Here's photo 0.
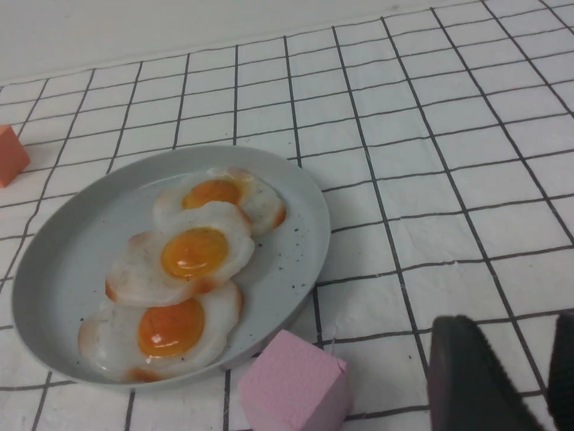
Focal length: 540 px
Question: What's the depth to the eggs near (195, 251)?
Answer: 30.6 cm

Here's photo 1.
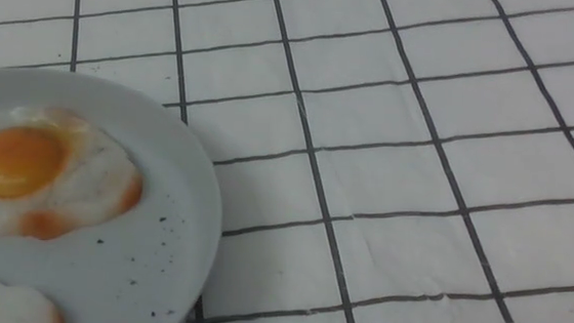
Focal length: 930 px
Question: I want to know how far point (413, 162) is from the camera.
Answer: 35.4 cm

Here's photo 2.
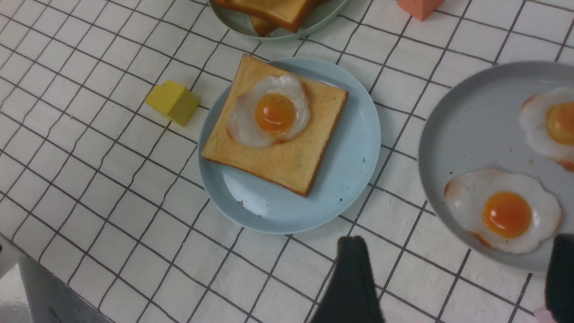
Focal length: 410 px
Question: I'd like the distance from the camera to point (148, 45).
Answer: 52.2 cm

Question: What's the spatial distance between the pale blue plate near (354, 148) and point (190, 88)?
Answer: 21.2 cm

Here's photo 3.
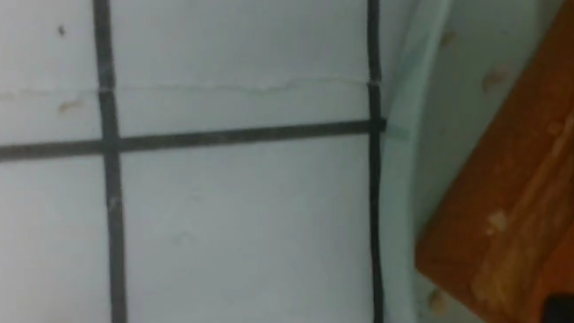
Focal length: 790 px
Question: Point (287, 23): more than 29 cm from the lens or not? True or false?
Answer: false

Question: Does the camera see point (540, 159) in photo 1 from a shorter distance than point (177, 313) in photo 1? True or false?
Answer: false

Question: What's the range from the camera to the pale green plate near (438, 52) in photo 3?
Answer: 14.7 cm

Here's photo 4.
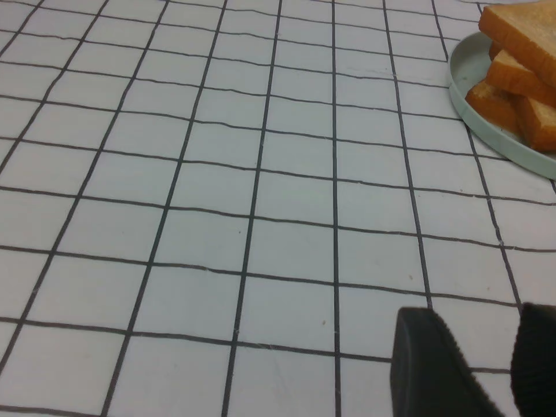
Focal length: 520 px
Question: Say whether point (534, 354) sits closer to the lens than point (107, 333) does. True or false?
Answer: true

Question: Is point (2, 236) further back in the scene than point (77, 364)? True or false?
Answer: true

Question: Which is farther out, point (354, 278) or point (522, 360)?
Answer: point (354, 278)

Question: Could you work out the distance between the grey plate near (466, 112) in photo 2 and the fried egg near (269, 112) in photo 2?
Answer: 18.9 cm

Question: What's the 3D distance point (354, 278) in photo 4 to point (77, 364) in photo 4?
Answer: 13.6 cm

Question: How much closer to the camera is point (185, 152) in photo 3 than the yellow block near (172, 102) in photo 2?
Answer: 31.1 cm

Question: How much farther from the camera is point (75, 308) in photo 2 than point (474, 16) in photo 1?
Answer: 7.0 cm

